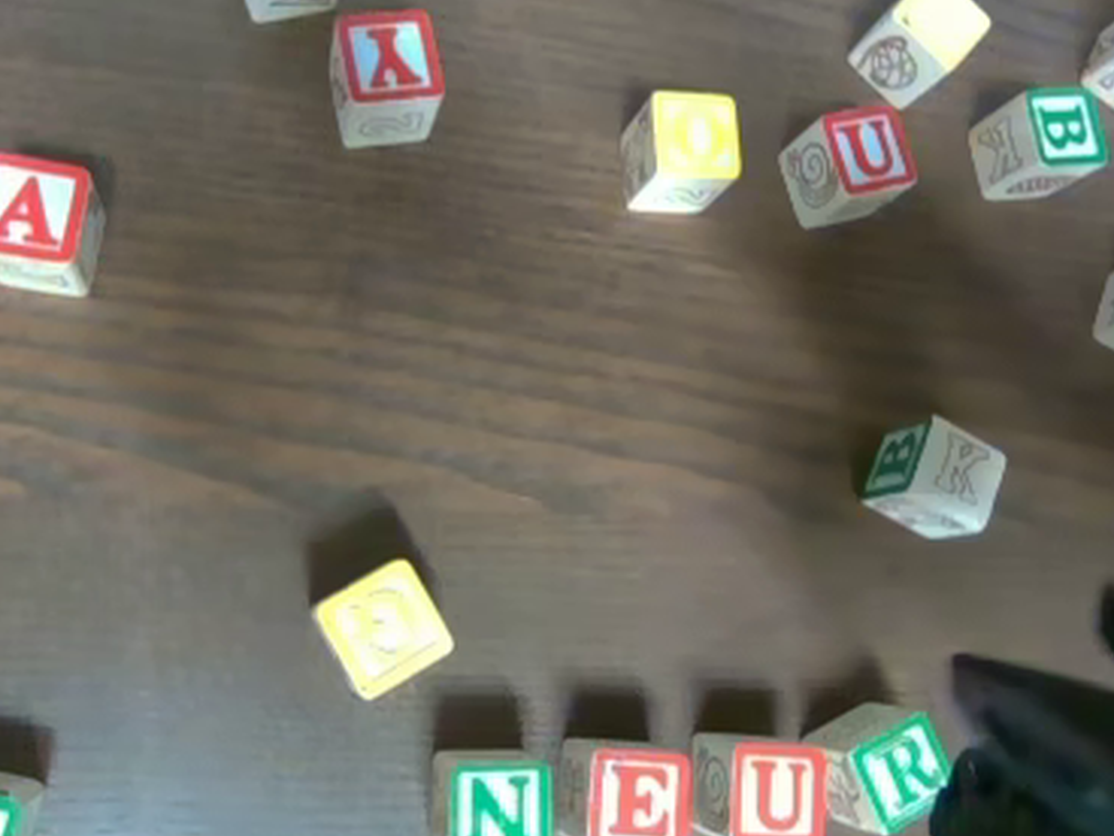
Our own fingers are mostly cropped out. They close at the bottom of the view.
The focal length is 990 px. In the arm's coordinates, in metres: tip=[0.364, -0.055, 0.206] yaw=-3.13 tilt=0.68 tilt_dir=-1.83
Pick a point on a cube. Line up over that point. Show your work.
Cube: at (31, 219)
Spot straight below the gripper: (299, 700)
Gap right in the image ~ -0.082 m
Gap up in the image ~ 0.133 m
Image right, in the arm's axes = (cos(yaw), sin(yaw)) = (cos(-3.13), sin(-3.13)) = (-1.000, -0.012)
Image up, in the arm's axes = (-sin(yaw), cos(yaw)) = (0.012, -1.000)
Move = gap right * image right + gap up * image up = -0.082 * (-1.000, -0.012) + 0.133 * (0.012, -1.000) = (0.084, -0.132) m
Target = tip + move = (0.364, -0.055) + (0.084, -0.132) = (0.448, -0.187) m
Length of the move = sqrt(0.084**2 + (-0.132)**2) = 0.156 m
Lined up to begin with (within 0.02 m)? 0.156 >= 0.02, so no
